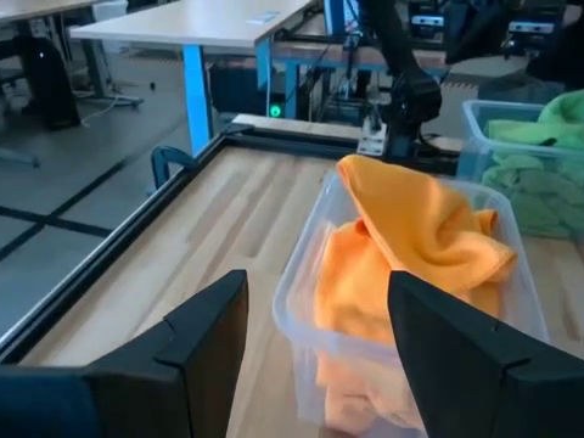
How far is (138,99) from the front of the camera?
141.15 inches

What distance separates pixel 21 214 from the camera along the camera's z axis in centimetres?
212.0

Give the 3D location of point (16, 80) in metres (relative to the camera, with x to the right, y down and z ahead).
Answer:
(-2.310, -1.157, 3.251)

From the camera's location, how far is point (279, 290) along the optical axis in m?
0.297

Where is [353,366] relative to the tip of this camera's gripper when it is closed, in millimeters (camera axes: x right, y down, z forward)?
(38, 93, 190)

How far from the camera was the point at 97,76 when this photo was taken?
3.502 metres

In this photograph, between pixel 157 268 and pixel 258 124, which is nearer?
pixel 157 268

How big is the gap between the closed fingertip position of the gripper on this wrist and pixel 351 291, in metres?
0.199

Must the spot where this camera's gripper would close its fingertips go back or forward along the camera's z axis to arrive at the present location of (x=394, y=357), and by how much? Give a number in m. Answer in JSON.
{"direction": "forward", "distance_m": 0.142}

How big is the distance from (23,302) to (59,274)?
18.2 centimetres

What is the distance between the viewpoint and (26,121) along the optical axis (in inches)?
125.71

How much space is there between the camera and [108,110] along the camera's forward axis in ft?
11.189

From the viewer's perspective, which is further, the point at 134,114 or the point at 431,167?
the point at 134,114

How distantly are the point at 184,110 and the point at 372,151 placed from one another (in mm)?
3005

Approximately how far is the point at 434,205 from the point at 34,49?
3527 millimetres

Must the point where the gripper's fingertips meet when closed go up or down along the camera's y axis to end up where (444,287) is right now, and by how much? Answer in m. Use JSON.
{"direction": "down", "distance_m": 0.028}

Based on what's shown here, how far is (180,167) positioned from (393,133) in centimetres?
40.8

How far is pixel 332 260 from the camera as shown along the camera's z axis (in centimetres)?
32.9

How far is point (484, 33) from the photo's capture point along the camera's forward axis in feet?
1.553

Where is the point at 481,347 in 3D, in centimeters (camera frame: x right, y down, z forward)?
(3.2, 2.1, 6.6)

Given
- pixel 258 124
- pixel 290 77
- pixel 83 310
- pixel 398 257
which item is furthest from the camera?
pixel 290 77

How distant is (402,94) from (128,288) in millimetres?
543

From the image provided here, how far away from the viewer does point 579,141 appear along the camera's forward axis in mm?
516

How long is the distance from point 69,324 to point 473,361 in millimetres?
488

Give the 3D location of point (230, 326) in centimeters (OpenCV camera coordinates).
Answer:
(-1.3, 2.2, 8.2)

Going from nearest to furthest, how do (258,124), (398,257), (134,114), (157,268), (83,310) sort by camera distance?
(398,257), (83,310), (157,268), (258,124), (134,114)

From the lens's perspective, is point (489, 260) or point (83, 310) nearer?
point (489, 260)
